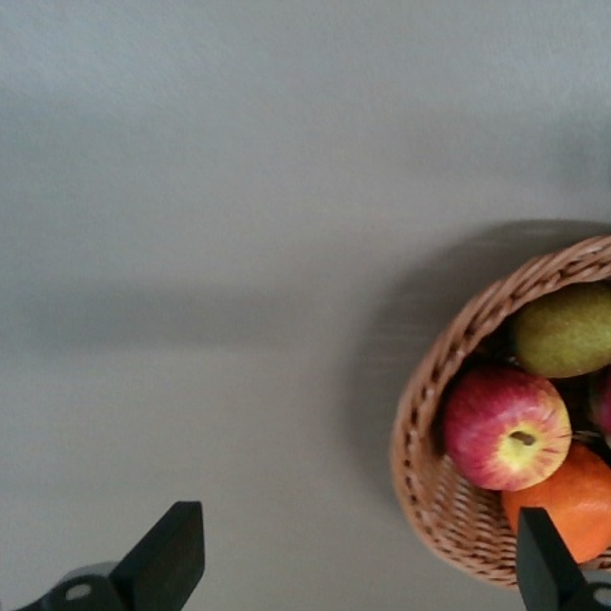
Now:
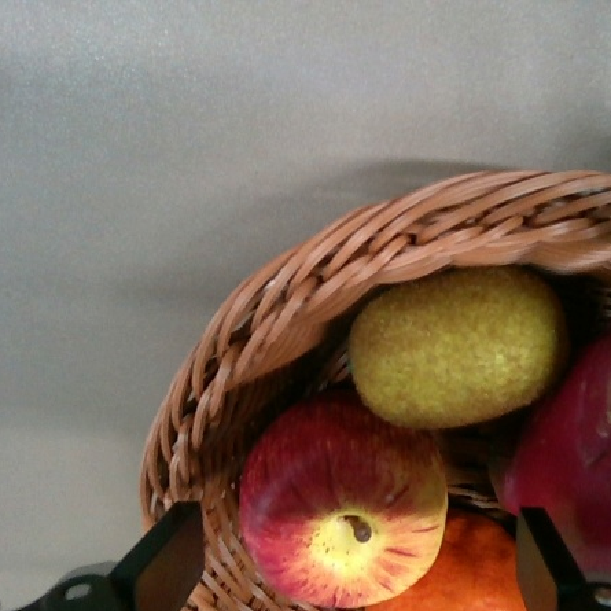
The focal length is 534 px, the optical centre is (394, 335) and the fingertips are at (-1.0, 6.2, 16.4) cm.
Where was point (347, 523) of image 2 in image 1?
[515, 437]
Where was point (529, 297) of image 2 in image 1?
out of view
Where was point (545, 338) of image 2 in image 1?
out of view
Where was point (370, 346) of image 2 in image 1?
[535, 332]
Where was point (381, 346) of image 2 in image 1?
[543, 331]
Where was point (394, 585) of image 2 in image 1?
[545, 472]
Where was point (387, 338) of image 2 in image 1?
[547, 327]
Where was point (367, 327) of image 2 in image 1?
[531, 321]
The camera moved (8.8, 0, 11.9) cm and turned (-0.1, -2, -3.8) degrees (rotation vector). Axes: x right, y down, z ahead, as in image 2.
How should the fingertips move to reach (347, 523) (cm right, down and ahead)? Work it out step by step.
In image 1: (515, 437)
Lens distortion: small
With the camera's turn undone = (515, 437) rotated by (0.1, 2, 3.8) degrees = (528, 445)
Shift in x = 528 - 347 = 181 px
Pixels from centre = 528 - 394 = 134 px
Depth = (focal length * move right - pixels from centre * move ahead) / shift = (534 * 8.8 - 134 * 11.9) / 181 = (4699.2 - 1594.6) / 181 = 3104.6 / 181 = 17.2 cm
Right of the camera = (x - centre x) * depth / focal length = (347 - 394) * 17.2 / 534 = -1.5 cm
Down from the camera = (y - centre y) * depth / focal length = (523 - 335) * 17.2 / 534 = 6.1 cm
Offset = (right, down, depth) - fingertips = (-1.5, 6.1, 17.2) - (-1.0, 6.2, 16.4) = (-0.5, -0.1, 0.8) cm
Is that point where the fingertips would close? maybe
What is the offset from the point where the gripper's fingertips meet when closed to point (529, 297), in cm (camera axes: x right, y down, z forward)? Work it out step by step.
In image 1: out of view, so can't triangulate
Depth by eye ≈ 14.9 cm
Right of the camera = (x - centre x) * depth / focal length = (529 - 394) * 14.9 / 534 = 3.8 cm
Down from the camera = (y - centre y) * depth / focal length = (297 - 335) * 14.9 / 534 = -1.1 cm
Offset = (right, down, depth) - fingertips = (3.8, -1.1, 14.9) - (-1.0, 6.2, 16.4) = (4.8, -7.3, -1.5) cm
Is that point where the fingertips would close? no
